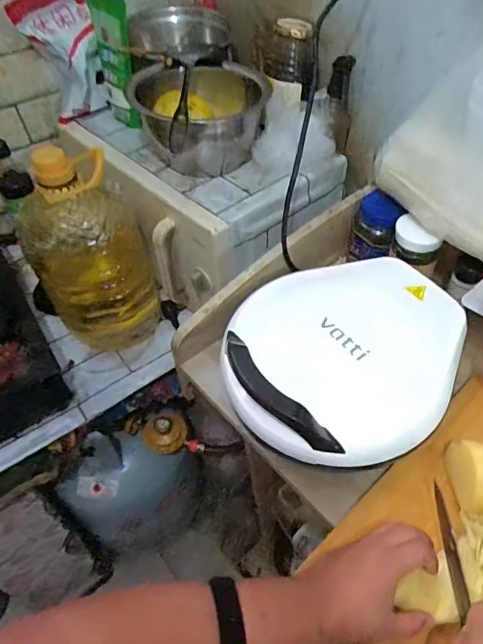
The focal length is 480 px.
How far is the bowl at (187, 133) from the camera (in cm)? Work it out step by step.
Endpoints: (126, 95), (271, 95)
True span ≈ 23.0 cm
Span in the image = 271 - 126 = 145 px
Depth = focal length * true span / span in the image = 480 * 23.0 / 145 = 76.1 cm
